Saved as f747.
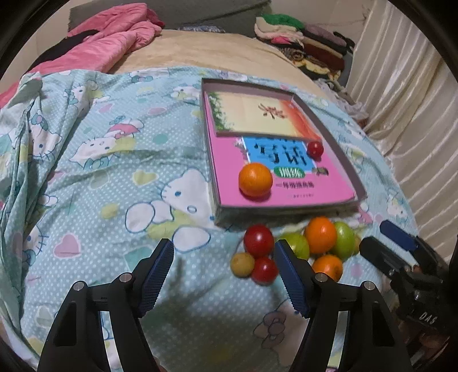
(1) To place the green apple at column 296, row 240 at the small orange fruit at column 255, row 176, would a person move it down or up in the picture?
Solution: up
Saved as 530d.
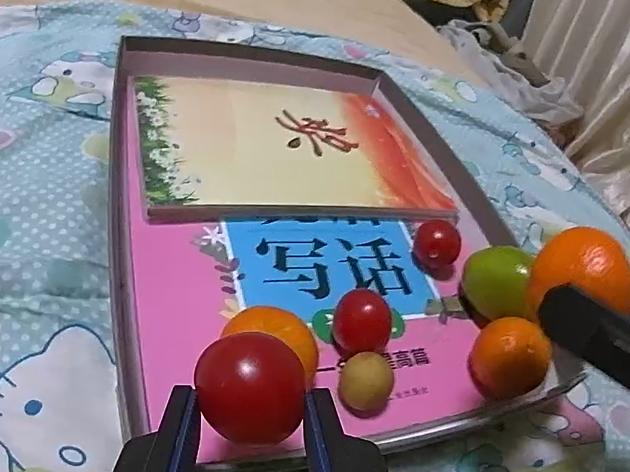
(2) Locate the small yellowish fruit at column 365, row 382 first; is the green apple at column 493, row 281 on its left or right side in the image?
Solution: right
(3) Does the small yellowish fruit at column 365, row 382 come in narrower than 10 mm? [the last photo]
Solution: no
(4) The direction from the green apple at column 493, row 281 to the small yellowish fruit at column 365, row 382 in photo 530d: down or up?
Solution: down
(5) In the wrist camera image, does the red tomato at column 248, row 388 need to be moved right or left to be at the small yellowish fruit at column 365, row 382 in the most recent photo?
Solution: right
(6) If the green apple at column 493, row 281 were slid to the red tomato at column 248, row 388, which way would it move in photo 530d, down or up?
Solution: down
